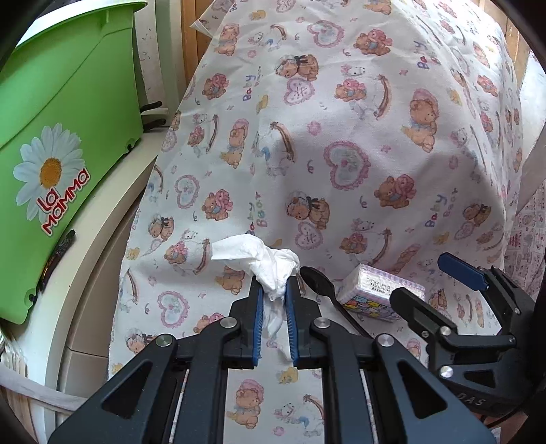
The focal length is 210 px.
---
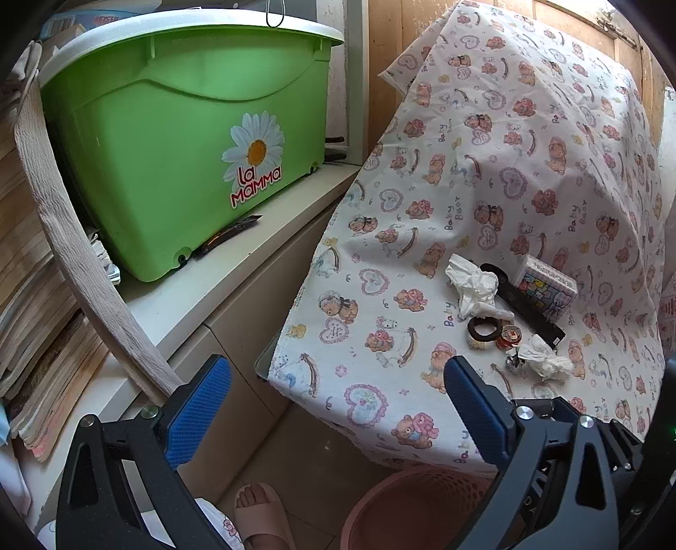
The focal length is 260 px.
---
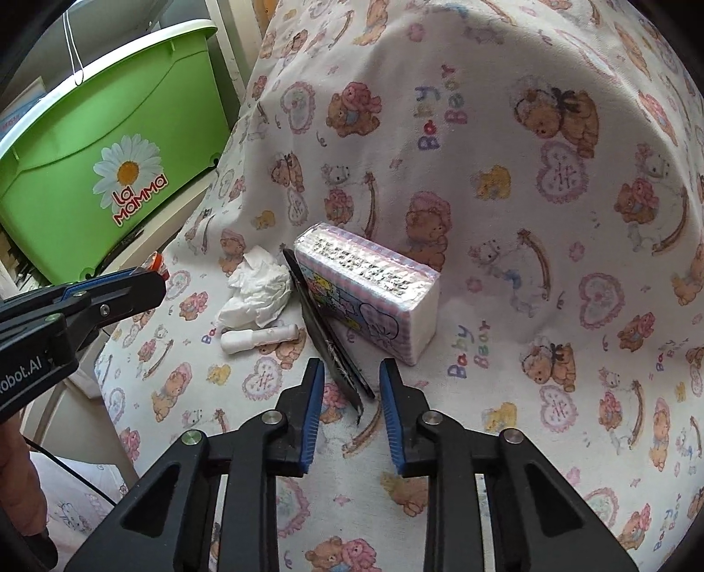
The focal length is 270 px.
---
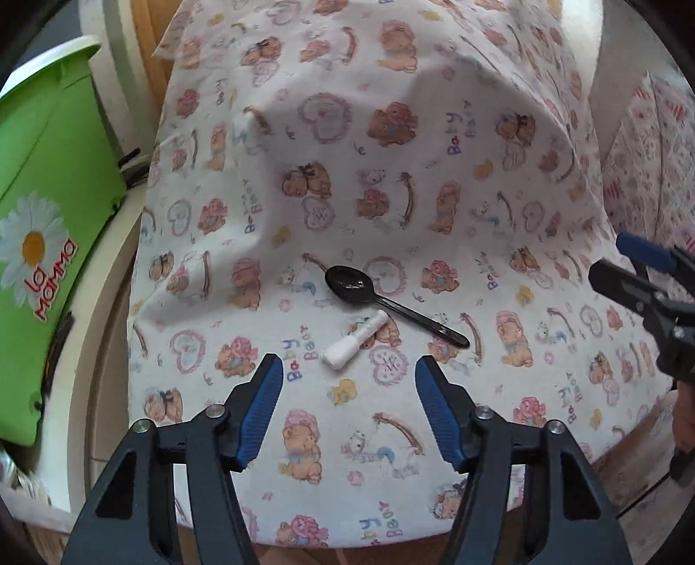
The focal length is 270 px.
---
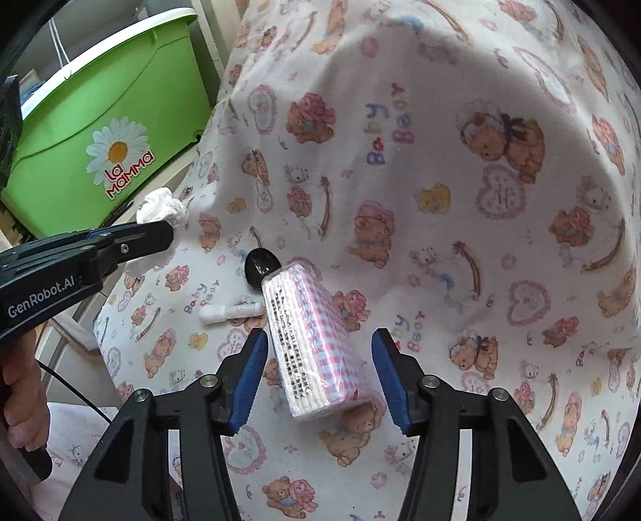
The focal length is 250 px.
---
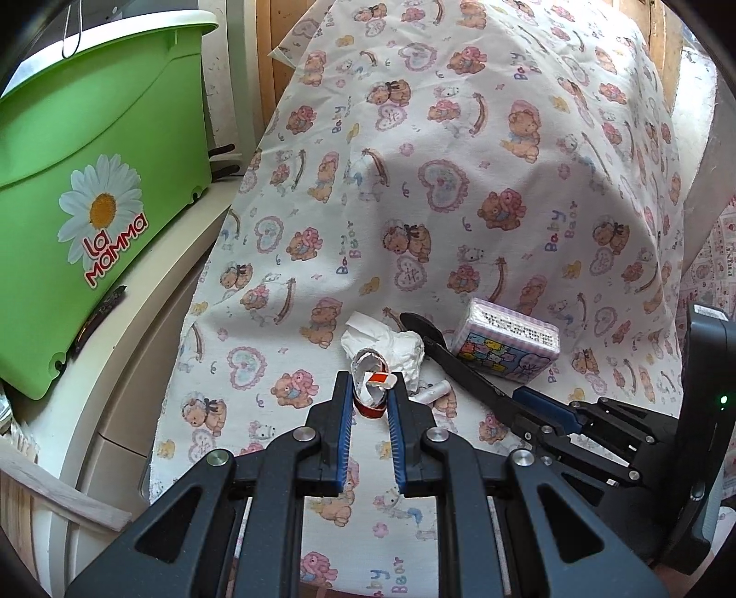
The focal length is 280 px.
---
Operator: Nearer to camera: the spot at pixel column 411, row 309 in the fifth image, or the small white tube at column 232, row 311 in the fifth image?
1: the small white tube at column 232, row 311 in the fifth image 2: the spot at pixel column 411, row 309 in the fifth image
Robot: 2: the spot at pixel column 411, row 309 in the fifth image
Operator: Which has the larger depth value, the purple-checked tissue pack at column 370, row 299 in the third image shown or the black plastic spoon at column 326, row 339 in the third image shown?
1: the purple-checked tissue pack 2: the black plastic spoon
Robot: 2: the black plastic spoon
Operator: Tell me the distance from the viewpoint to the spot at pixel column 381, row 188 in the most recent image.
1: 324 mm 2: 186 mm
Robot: 2: 186 mm
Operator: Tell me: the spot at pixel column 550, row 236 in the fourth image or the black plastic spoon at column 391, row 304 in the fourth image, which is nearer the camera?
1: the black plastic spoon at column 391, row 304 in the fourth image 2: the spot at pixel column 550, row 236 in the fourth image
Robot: 1: the black plastic spoon at column 391, row 304 in the fourth image
